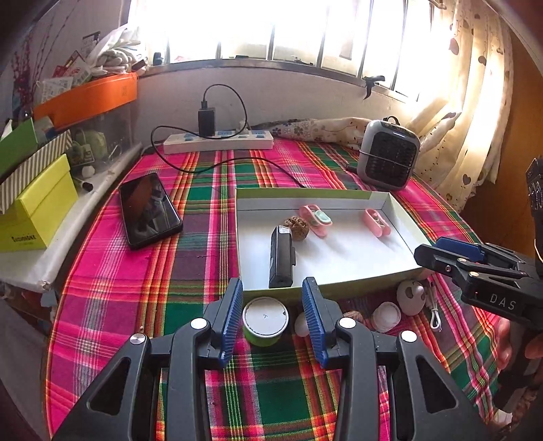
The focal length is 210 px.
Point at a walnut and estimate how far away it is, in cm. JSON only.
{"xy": [296, 228], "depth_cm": 23.2}
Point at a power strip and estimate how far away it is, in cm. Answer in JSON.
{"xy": [219, 142], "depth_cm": 42.5}
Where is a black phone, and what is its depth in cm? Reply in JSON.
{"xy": [149, 210], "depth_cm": 24.7}
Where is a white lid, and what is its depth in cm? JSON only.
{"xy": [265, 321], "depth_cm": 14.2}
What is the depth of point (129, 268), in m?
0.191
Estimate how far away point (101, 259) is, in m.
0.190
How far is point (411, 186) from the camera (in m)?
0.424
